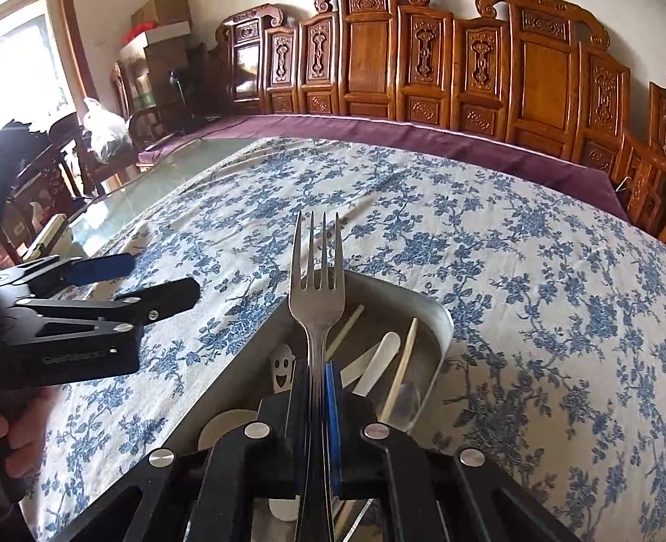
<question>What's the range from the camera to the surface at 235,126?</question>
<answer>1307 mm from the camera.</answer>
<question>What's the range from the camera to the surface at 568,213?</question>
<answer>382 mm from the camera.</answer>
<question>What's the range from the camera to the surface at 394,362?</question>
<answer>224 mm from the camera.</answer>
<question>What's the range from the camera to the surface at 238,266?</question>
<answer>345 mm from the camera.</answer>
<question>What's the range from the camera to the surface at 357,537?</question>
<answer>140 mm from the camera.</answer>
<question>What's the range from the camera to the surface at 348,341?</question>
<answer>248 mm from the camera.</answer>
